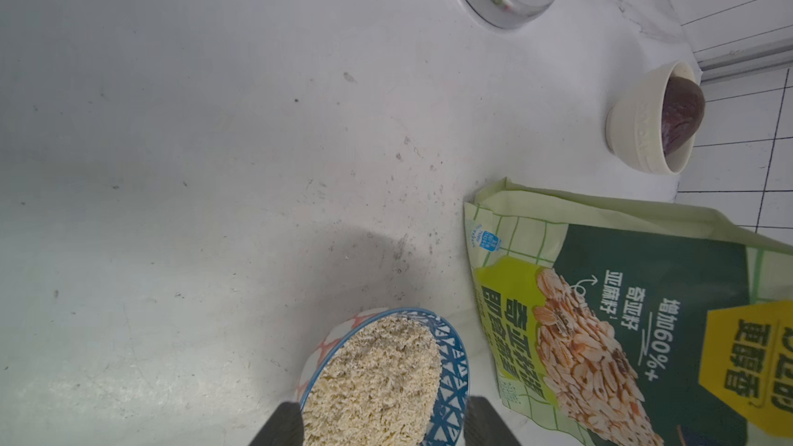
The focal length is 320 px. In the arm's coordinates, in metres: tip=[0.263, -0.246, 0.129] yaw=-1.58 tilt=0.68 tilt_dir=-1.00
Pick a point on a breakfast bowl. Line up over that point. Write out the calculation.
Breakfast bowl: at (448, 390)
Going straight down, the gripper lands at: (266, 306)
Gap right in the image ≈ 0.105 m
Gap up in the image ≈ -0.061 m
Image right, in the arm's axes = (cos(yaw), sin(yaw)) = (cos(-1.58), sin(-1.58)) = (-0.009, -1.000)
Image up, in the arm's axes = (-sin(yaw), cos(yaw)) = (1.000, -0.009)
Move = gap right · image right + gap up · image up = 0.105 · (-0.009, -1.000) + (-0.061) · (1.000, -0.009) = (-0.062, -0.104) m
New position = tip + move = (0.263, -0.246) + (-0.062, -0.104) = (0.201, -0.350) m
Length of the move = √((-0.062)² + (-0.104)²) = 0.121 m
Lined up before moving (within 0.02 m)? 0.121 ≥ 0.02, so no
